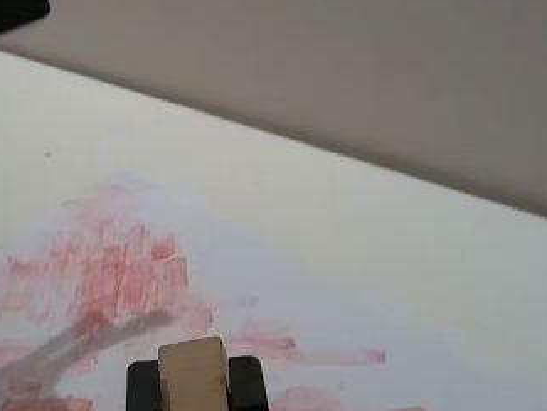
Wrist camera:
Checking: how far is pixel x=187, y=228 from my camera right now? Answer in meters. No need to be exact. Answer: Roughly 0.36 m
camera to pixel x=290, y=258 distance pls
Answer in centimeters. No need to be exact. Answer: Roughly 34 cm
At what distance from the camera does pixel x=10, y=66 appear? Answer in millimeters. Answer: Roughly 517 mm
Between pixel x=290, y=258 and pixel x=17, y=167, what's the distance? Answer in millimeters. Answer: Roughly 198 mm
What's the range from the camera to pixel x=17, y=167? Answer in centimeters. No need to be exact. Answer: Roughly 42 cm
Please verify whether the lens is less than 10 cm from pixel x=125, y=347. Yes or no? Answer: No
